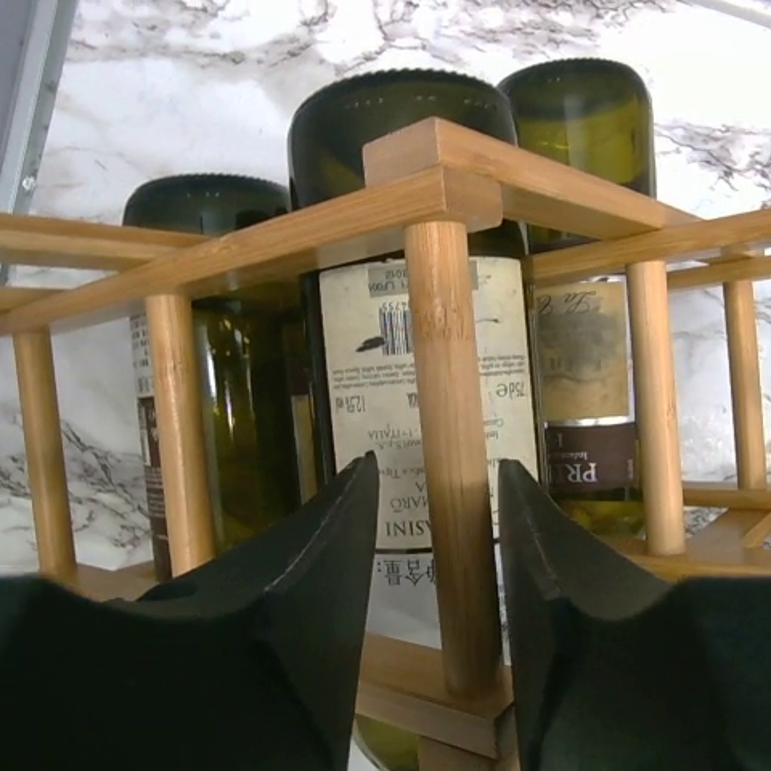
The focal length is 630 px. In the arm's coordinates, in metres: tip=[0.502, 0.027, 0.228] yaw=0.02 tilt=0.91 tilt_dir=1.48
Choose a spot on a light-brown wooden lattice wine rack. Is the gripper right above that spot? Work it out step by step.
Light-brown wooden lattice wine rack: at (445, 180)
Where the gripper would land: (437, 472)
Gap right in the image ≈ -0.002 m
Gap up in the image ≈ 0.057 m
Image right, in the arm's axes = (cos(yaw), sin(yaw)) = (cos(0.02), sin(0.02)) = (1.000, 0.020)
Image up, in the arm's axes = (-sin(yaw), cos(yaw)) = (-0.020, 1.000)
Move = gap right × image right + gap up × image up = -0.002 × (1.000, 0.020) + 0.057 × (-0.020, 1.000) = (-0.003, 0.057) m
Target = tip + move = (0.502, 0.027) + (-0.003, 0.057) = (0.499, 0.084) m
Distance to move = √((-0.003)² + 0.057²) = 0.057 m
Lined up (within 0.02 m)? 0.057 ≥ 0.02, so no
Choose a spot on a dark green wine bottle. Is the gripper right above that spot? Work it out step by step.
Dark green wine bottle: at (583, 116)
Where the gripper would land: (437, 472)
Gap right in the image ≈ 0.064 m
Gap up in the image ≈ 0.126 m
Image right, in the arm's axes = (cos(yaw), sin(yaw)) = (cos(0.02), sin(0.02)) = (1.000, 0.020)
Image up, in the arm's axes = (-sin(yaw), cos(yaw)) = (-0.020, 1.000)
Move = gap right × image right + gap up × image up = 0.064 × (1.000, 0.020) + 0.126 × (-0.020, 1.000) = (0.061, 0.127) m
Target = tip + move = (0.502, 0.027) + (0.061, 0.127) = (0.563, 0.154) m
Distance to move = √(0.061² + 0.127²) = 0.141 m
Lined up (within 0.02 m)? 0.141 ≥ 0.02, so no
